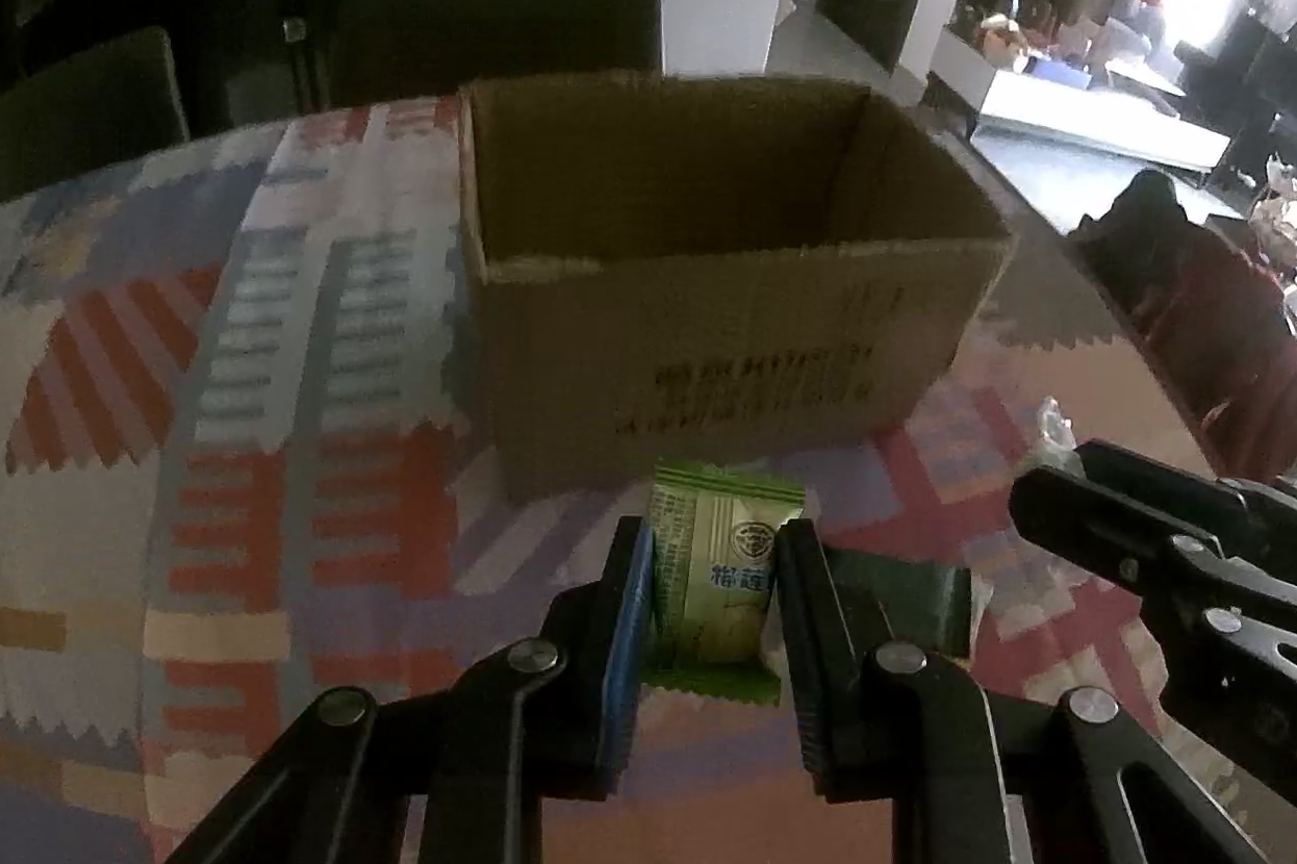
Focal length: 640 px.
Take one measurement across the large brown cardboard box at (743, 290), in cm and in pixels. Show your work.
Real size ≈ 19.9 cm
Edge pixels: (719, 80), (762, 454)
Apparent size = √((762 − 719)² + (454 − 80)²) = 376 px
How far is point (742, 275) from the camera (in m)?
0.22
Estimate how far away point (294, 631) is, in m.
0.24
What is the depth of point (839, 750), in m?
0.07
